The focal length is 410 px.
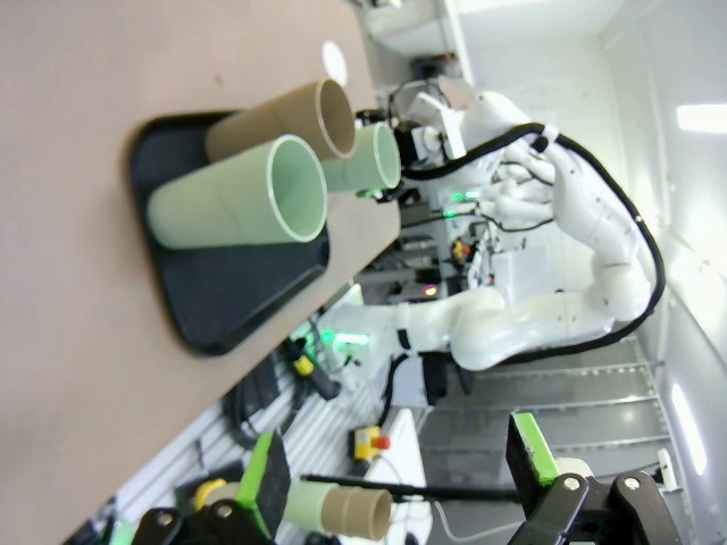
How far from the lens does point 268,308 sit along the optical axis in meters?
0.526

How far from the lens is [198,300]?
16.41 inches

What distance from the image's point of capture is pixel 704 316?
2633 millimetres

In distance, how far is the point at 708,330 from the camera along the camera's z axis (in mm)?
2557

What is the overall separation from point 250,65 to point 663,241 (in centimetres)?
442.4

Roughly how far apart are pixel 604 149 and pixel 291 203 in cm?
533.2

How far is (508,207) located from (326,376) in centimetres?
163.1

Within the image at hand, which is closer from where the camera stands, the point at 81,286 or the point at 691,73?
the point at 81,286

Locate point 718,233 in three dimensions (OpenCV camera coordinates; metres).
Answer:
(2.884, -0.370, 2.439)

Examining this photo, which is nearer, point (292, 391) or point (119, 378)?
point (119, 378)

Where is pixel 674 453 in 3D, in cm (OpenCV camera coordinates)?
(262.9, 147.8, 254.9)

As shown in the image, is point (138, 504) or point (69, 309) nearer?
point (69, 309)

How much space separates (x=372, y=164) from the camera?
0.485 m

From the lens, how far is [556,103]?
4.439 metres

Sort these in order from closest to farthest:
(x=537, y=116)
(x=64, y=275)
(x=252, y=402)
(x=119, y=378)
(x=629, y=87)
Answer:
(x=64, y=275) < (x=119, y=378) < (x=252, y=402) < (x=629, y=87) < (x=537, y=116)

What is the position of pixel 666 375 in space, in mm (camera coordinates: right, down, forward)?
(3082, 981, 3321)

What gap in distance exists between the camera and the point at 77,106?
28.3 centimetres

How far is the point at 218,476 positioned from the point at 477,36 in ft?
15.731

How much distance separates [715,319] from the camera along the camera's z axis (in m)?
2.463

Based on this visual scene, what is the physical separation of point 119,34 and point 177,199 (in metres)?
0.196

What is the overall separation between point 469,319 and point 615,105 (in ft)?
16.508

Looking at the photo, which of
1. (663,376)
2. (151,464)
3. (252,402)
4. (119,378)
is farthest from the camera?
(663,376)

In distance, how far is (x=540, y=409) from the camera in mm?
3766
